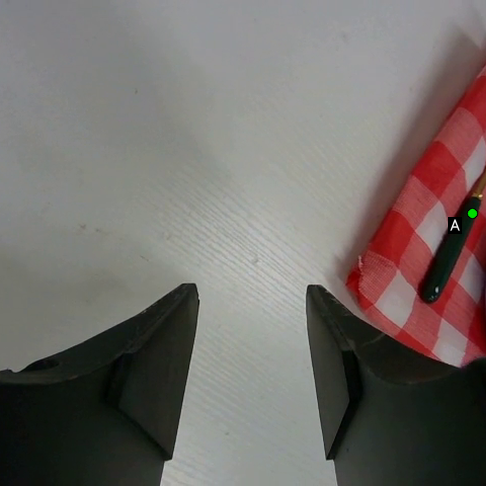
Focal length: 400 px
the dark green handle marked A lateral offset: Right 14.2 centimetres.
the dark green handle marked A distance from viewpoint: 26.8 centimetres.
